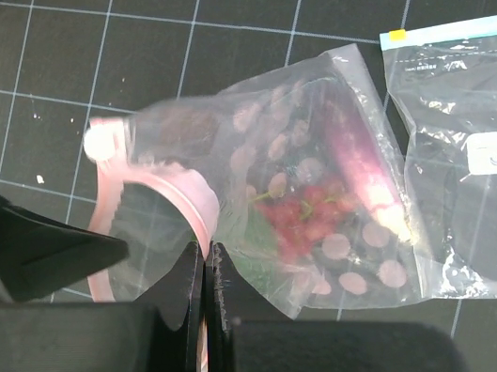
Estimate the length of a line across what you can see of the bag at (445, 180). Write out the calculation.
True span ~ 26.0 cm
Endpoints: (445, 24), (445, 297)
Span in the image = 297 - 24 = 273 px
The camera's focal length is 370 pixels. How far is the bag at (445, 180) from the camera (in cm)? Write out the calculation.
Distance = focal length * true span / span in the image = 370 * 26.0 / 273 = 35.2 cm
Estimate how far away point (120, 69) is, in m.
0.42
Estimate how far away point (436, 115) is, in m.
0.35
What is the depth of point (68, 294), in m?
0.43
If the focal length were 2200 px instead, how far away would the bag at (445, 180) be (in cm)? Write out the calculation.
Distance = focal length * true span / span in the image = 2200 * 26.0 / 273 = 209.5 cm
